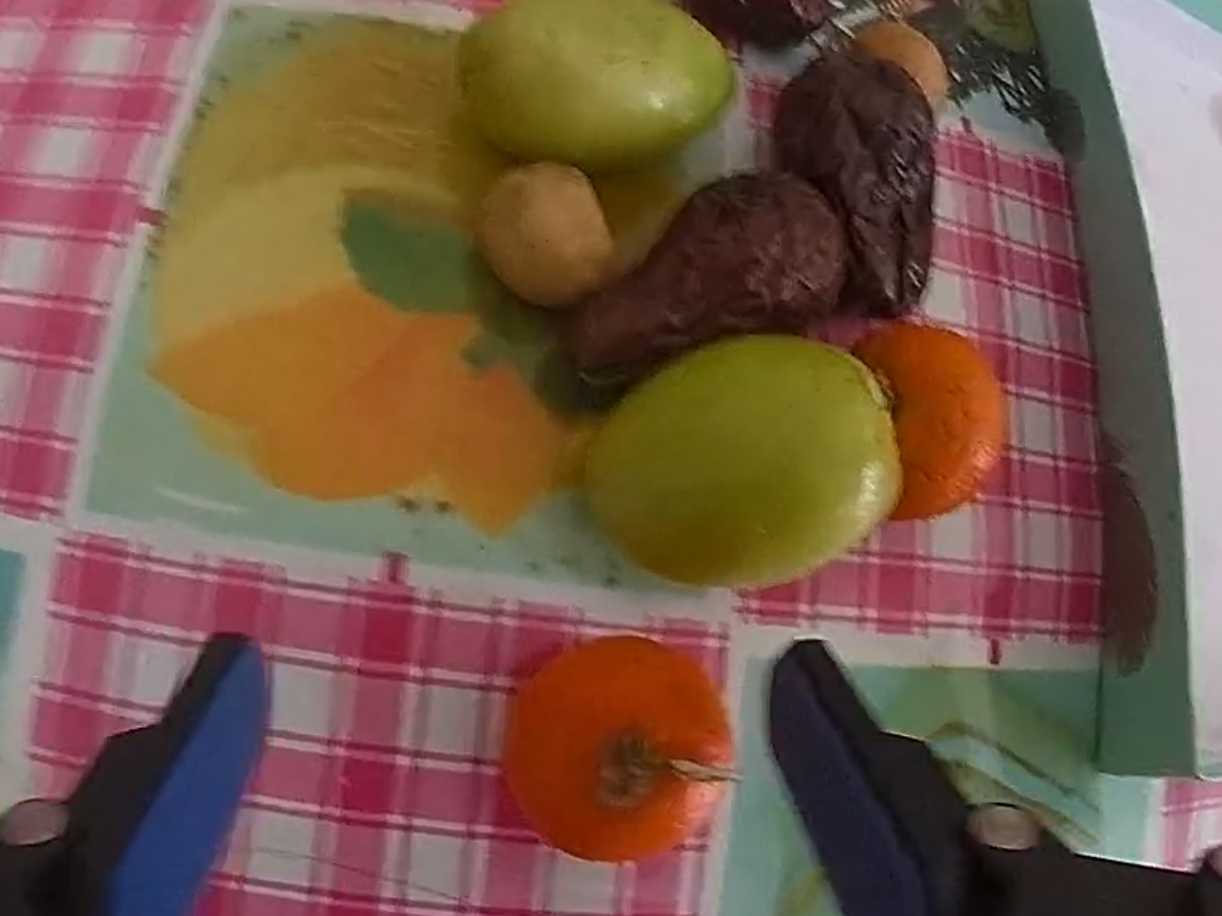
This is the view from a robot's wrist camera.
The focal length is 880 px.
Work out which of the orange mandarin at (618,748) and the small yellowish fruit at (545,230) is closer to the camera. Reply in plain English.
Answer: It's the orange mandarin.
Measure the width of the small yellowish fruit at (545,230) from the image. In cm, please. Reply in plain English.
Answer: Something like 2.2 centimeters.
